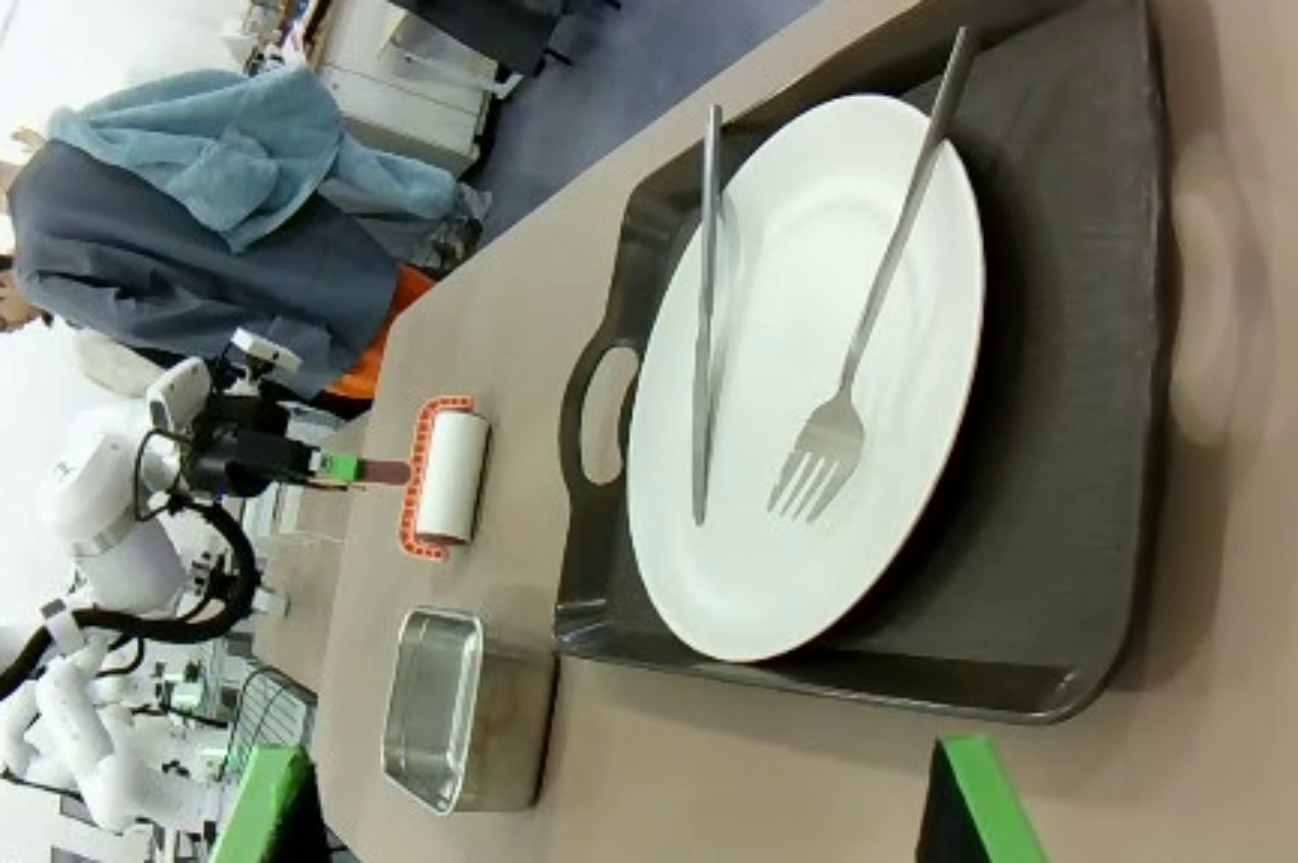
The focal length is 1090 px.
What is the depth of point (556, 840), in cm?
61.8
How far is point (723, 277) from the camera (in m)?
0.551
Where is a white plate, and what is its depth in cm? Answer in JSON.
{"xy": [765, 582], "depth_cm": 45.6}
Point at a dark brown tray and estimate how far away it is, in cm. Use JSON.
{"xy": [1080, 250], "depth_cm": 35.7}
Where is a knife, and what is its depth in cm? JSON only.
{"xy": [705, 313], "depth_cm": 54.7}
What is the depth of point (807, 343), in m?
0.477
